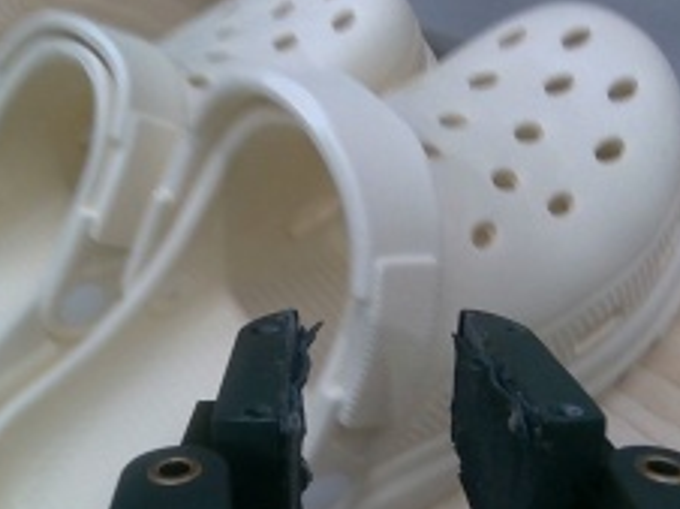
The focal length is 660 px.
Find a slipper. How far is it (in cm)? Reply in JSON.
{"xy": [488, 191], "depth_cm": 17.0}
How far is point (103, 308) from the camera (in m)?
0.20
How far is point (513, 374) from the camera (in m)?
0.08
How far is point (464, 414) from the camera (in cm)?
9.8
